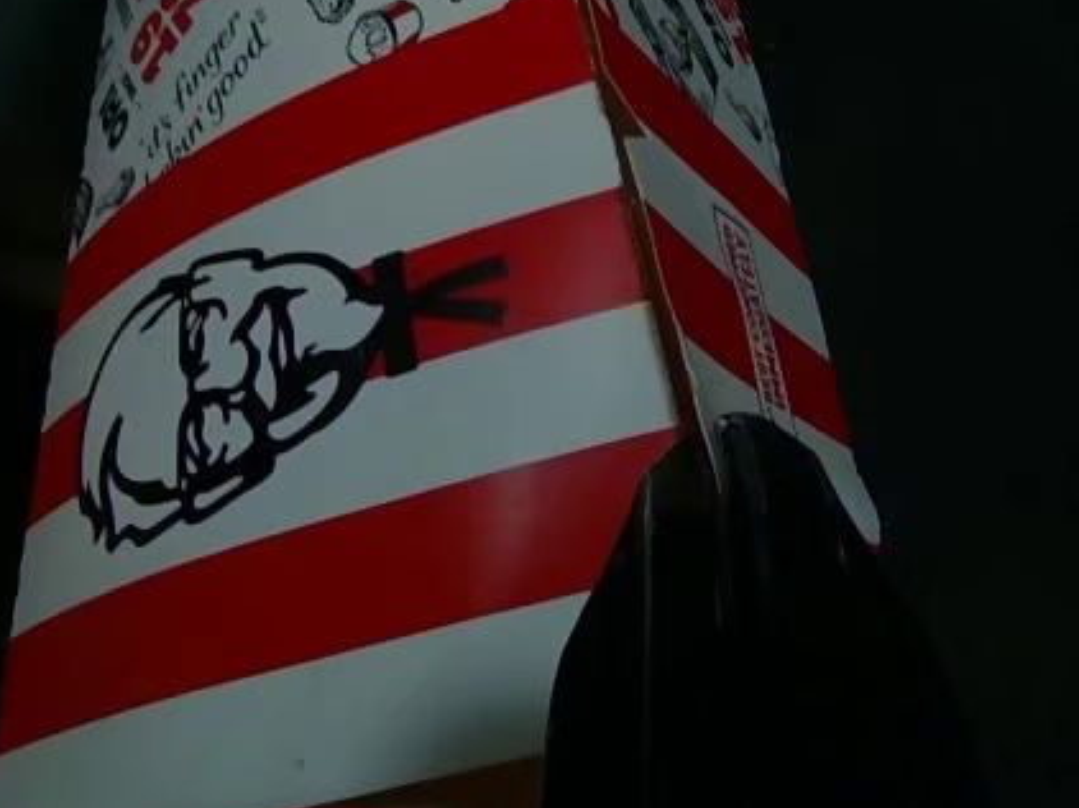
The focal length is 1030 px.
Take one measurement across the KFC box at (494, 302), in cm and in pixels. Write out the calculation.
Actual size ≈ 13.3 cm
Endpoints: (72, 239), (826, 353)
Apparent size = √((826 - 72)² + (353 - 239)²) = 763 px
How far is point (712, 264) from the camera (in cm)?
14.3
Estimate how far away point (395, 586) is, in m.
0.119
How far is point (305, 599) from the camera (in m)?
0.124
